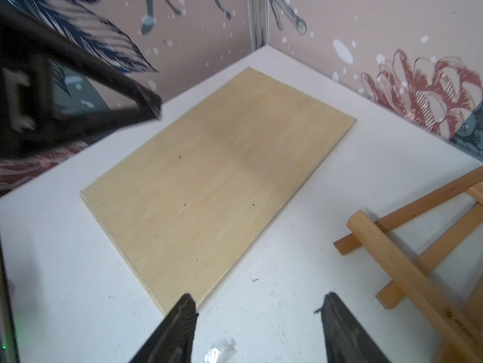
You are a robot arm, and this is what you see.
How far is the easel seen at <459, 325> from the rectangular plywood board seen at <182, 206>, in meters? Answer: 0.379m
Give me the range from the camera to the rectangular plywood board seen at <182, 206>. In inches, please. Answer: 14.9in
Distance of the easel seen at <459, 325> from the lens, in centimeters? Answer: 24.0cm
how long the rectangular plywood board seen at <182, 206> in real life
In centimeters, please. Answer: 44.9cm
